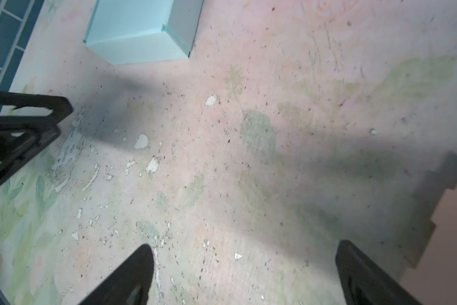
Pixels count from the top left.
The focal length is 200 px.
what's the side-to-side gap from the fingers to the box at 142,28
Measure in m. Left by 0.106m.
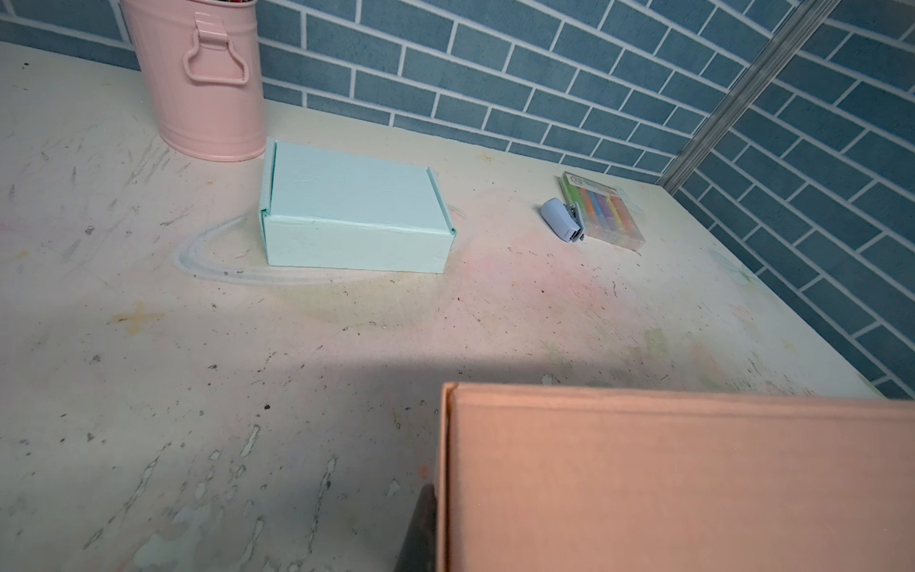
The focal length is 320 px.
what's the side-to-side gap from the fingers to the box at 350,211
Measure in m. Left by 0.073m.
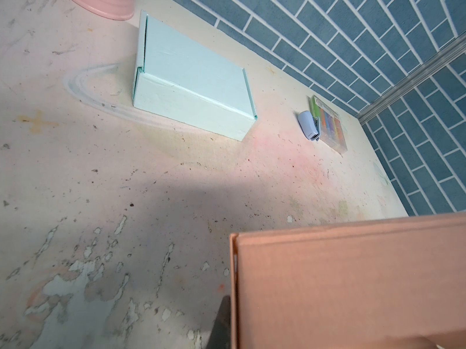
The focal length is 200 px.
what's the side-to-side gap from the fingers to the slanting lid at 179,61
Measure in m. Left by 0.066m.
